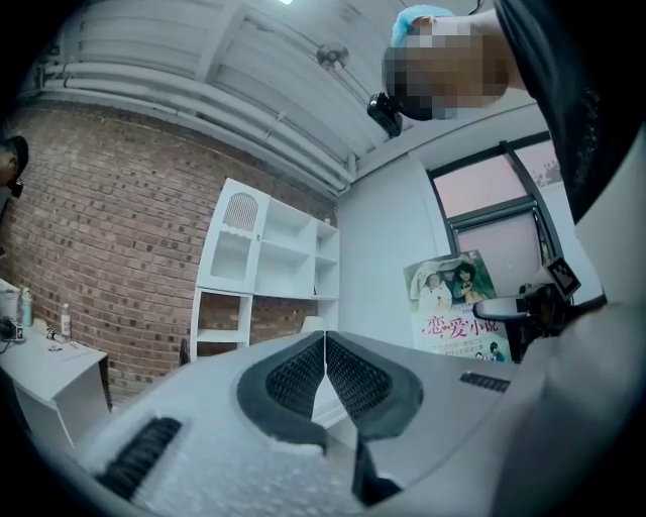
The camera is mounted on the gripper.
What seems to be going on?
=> A person with a blurred face is leaning in close to the gripper, but the exact task isn't clear.
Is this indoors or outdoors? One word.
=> Indoors
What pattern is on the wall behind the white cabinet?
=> Rows of brown bricks
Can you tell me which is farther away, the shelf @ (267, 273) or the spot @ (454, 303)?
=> shelf
